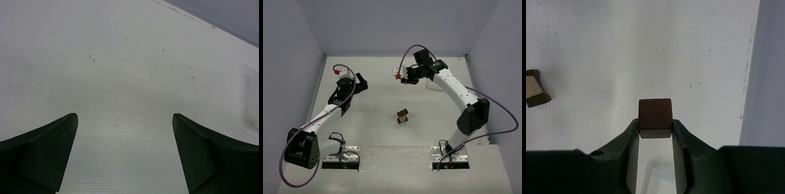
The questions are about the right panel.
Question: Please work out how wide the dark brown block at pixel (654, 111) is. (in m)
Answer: 0.030

